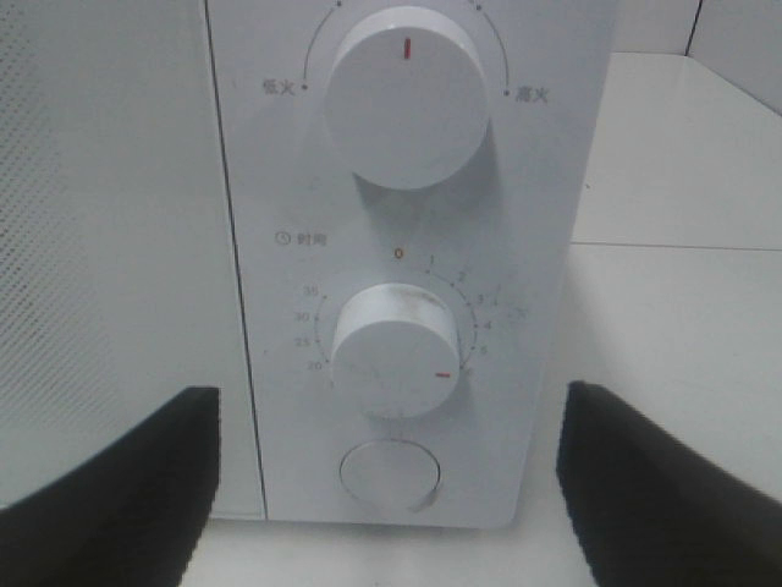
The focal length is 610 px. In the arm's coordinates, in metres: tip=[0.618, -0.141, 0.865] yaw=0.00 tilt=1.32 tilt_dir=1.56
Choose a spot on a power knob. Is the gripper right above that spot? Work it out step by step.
Power knob: at (406, 95)
Where the gripper would land: below the picture
Gap right in the picture ≈ 0.001 m
Gap up in the picture ≈ 0.053 m
Picture right, in the arm's axes = (cos(yaw), sin(yaw)) = (cos(0.00), sin(0.00)) = (1.000, 0.000)
Picture up, in the arm's axes = (-sin(yaw), cos(yaw)) = (0.000, 1.000)
Move = gap right × picture right + gap up × picture up = 0.001 × (1.000, 0.000) + 0.053 × (0.000, 1.000) = (0.001, 0.053) m
New position = tip + move = (0.618, -0.141) + (0.001, 0.053) = (0.619, -0.088) m
Distance to move = √(0.001² + 0.053²) = 0.053 m
Lined up (within 0.02 m)? 0.053 ≥ 0.02, so no
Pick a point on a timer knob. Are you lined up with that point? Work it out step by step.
Timer knob: at (396, 347)
Where the gripper would land: below the picture
Gap right in the picture ≈ 0.004 m
Gap up in the picture ≈ 0.047 m
Picture right, in the arm's axes = (cos(yaw), sin(yaw)) = (cos(0.00), sin(0.00)) = (1.000, 0.000)
Picture up, in the arm's axes = (-sin(yaw), cos(yaw)) = (0.000, 1.000)
Move = gap right × picture right + gap up × picture up = 0.004 × (1.000, 0.000) + 0.047 × (0.000, 1.000) = (0.004, 0.047) m
New position = tip + move = (0.618, -0.141) + (0.004, 0.047) = (0.622, -0.094) m
Distance to move = √(0.004² + 0.047²) = 0.047 m
Lined up (within 0.02 m)? 0.047 ≥ 0.02, so no
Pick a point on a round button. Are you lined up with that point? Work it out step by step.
Round button: at (390, 475)
Where the gripper would land: below the picture
Gap right in the picture ≈ 0.007 m
Gap up in the picture ≈ 0.059 m
Picture right, in the arm's axes = (cos(yaw), sin(yaw)) = (cos(0.00), sin(0.00)) = (1.000, 0.000)
Picture up, in the arm's axes = (-sin(yaw), cos(yaw)) = (0.000, 1.000)
Move = gap right × picture right + gap up × picture up = 0.007 × (1.000, 0.000) + 0.059 × (0.000, 1.000) = (0.007, 0.059) m
New position = tip + move = (0.618, -0.141) + (0.007, 0.059) = (0.625, -0.082) m
Distance to move = √(0.007² + 0.059²) = 0.059 m
Lined up (within 0.02 m)? 0.059 ≥ 0.02, so no
